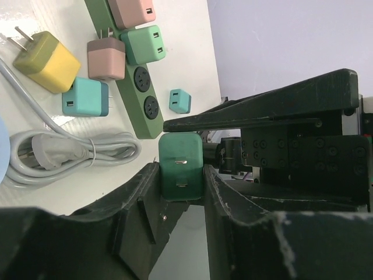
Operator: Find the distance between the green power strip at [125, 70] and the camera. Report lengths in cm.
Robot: 30.4 centimeters.
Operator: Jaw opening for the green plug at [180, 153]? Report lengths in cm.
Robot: 2.5 centimeters.
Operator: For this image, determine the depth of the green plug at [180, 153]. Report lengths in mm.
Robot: 133 millimeters.
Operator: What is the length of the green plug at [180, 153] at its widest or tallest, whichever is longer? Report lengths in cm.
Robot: 3.9 centimeters.
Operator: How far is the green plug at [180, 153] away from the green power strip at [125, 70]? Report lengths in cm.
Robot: 21.5 centimeters.
